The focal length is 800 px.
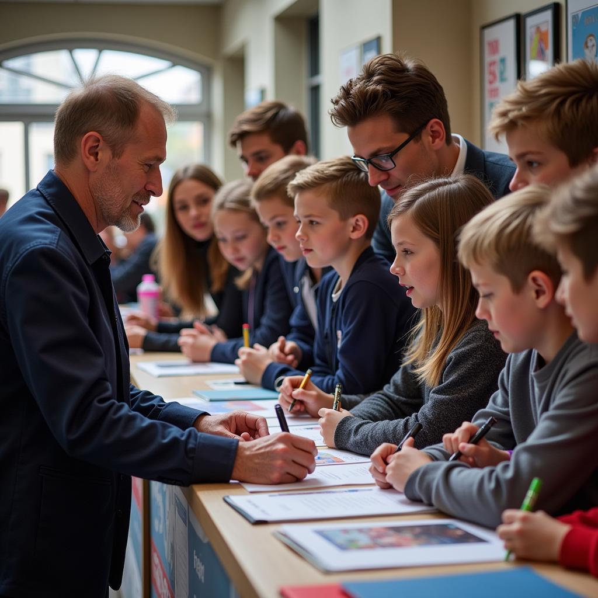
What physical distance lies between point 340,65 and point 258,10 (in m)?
2.26

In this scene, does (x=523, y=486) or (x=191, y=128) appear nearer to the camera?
(x=523, y=486)

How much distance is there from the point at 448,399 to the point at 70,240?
780 millimetres

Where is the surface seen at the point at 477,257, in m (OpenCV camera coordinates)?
(0.28, -0.06, 1.24)

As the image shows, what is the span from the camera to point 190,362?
10.3 feet

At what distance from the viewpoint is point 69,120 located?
5.33 ft

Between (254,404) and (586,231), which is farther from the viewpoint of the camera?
(254,404)

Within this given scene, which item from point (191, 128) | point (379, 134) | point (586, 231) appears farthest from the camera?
point (191, 128)

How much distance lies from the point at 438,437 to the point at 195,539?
1.63ft

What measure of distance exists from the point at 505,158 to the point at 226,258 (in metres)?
1.60

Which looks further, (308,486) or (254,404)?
(254,404)

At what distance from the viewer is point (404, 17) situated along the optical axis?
3887 millimetres

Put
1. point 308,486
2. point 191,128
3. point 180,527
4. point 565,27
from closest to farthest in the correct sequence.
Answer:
point 308,486 → point 180,527 → point 565,27 → point 191,128

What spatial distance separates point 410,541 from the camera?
1.10 m

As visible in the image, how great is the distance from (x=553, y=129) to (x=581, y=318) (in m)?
0.55

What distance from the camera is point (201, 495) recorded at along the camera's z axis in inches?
53.5

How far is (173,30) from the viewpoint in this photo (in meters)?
8.25

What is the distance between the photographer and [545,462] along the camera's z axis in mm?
1105

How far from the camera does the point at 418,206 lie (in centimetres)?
168

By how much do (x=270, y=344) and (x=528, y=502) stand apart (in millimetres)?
1975

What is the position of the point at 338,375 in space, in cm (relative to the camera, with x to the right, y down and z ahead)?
(10, 20, 210)

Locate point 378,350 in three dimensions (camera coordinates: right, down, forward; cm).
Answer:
(20, 13, 203)

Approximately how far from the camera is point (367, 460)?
1.61 metres
